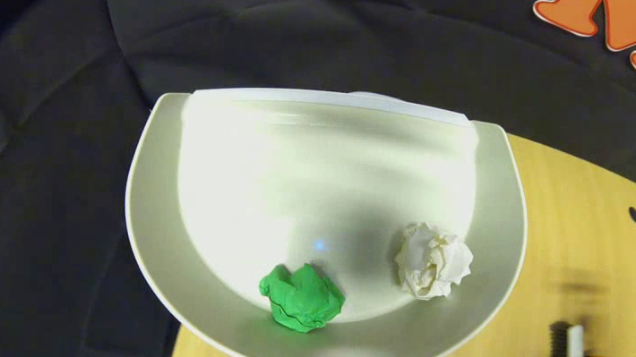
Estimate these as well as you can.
| crumpled green paper ball position in the image | (300, 297) |
| camera depth of pixel (263, 321) (inches) | 4.5 |
| 3D dist pixel (497, 239) to pixel (346, 269) (inches) | 3.2 |
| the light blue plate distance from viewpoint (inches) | Not in view. |
